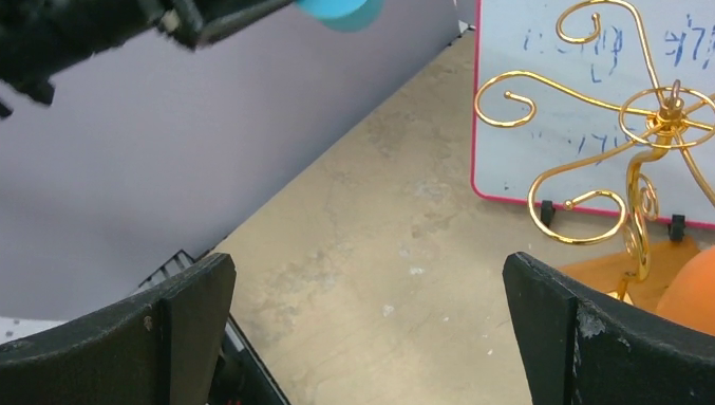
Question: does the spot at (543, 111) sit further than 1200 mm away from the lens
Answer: no

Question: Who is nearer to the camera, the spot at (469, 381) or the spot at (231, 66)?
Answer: the spot at (469, 381)

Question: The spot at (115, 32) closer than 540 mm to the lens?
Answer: yes

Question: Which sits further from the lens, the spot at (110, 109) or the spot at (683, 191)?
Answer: the spot at (110, 109)

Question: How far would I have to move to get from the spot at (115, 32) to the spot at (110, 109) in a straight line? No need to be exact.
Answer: around 407 mm

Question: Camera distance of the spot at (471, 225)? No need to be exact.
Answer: around 671 mm

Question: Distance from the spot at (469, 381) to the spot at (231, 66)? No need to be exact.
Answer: around 579 mm

